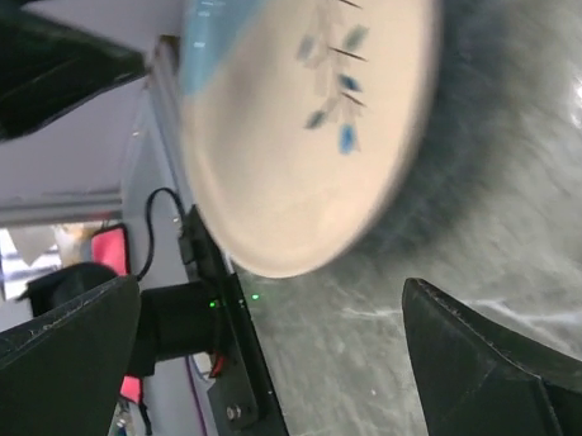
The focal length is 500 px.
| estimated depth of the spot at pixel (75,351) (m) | 0.10 |
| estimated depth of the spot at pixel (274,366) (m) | 0.38 |
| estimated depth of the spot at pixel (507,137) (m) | 0.20 |
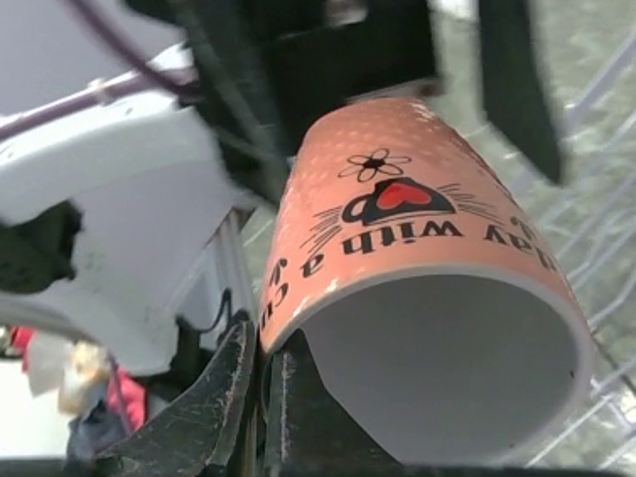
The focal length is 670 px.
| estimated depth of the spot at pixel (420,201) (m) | 0.13 |
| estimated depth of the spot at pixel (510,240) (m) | 0.13 |
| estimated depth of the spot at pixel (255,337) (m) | 0.13 |
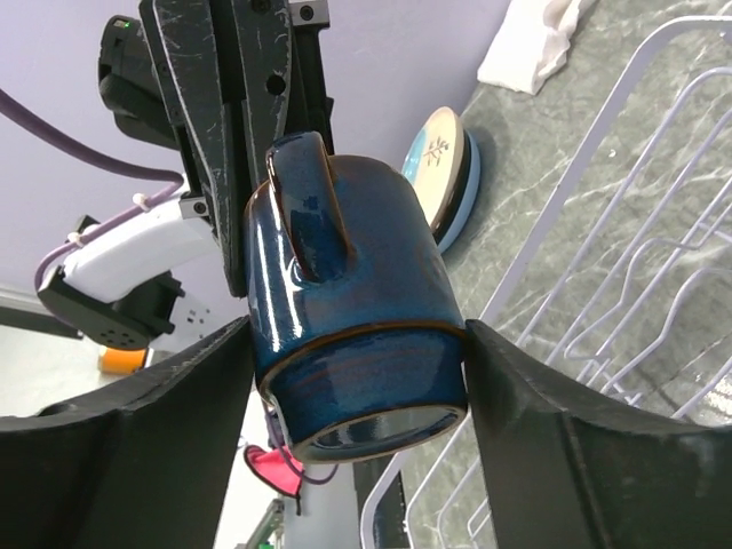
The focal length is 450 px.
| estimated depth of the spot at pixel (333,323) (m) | 0.11 |
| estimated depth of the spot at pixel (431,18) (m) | 0.64 |
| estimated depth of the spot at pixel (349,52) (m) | 0.66 |
